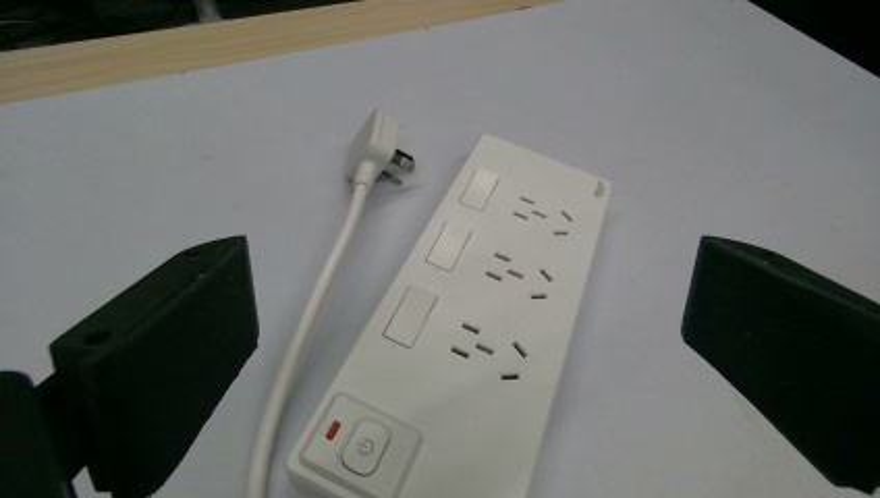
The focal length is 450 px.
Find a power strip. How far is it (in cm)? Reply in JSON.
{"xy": [426, 428], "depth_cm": 17.4}
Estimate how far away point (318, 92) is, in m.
0.324
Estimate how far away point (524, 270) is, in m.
0.223
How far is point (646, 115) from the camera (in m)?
0.357
